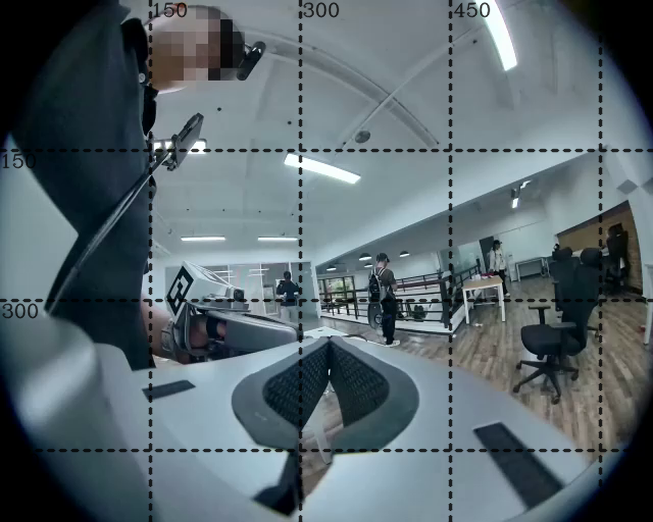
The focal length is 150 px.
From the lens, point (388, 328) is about 2.36 m away.
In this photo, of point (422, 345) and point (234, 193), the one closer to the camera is point (422, 345).
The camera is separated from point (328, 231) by 5.28 m.
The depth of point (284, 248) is 5.27 m.
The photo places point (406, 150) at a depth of 2.44 m.
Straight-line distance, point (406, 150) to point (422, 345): 3.54 m.
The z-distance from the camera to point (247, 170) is 2.62 m.
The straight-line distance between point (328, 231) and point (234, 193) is 3.13 m.
